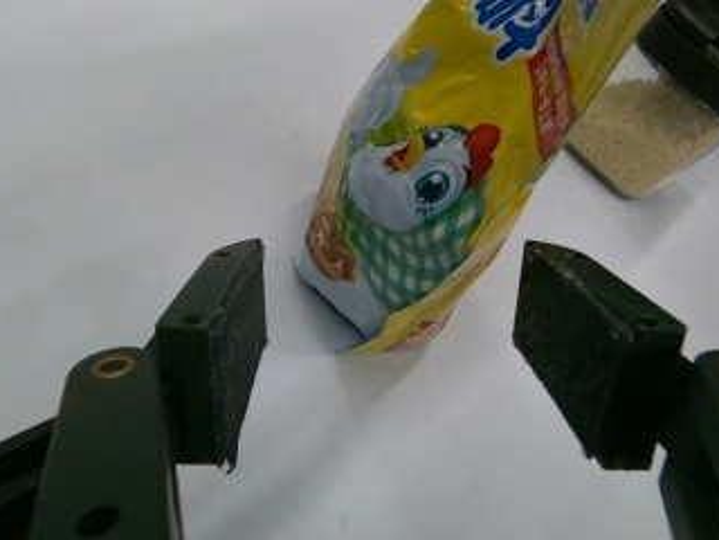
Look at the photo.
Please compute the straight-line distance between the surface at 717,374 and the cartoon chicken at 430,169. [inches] Straight line: 3.1 inches.
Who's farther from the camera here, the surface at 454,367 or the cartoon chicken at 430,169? That would be the surface at 454,367.
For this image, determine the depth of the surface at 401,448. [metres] I'd estimate 0.176 metres.
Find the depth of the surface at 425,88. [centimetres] Somewhere near 13.1 centimetres.
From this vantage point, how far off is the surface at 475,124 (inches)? That's 4.8 inches.
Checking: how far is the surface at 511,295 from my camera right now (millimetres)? 230 millimetres or so.
